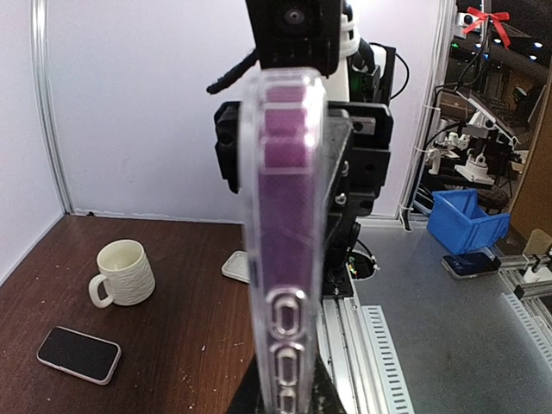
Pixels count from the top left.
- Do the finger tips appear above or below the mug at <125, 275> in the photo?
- below
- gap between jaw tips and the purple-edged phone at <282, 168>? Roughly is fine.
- 3 in
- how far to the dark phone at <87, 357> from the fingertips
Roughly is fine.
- 17 in
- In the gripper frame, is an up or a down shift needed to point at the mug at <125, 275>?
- down
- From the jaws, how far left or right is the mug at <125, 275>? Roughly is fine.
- 11 in to the left
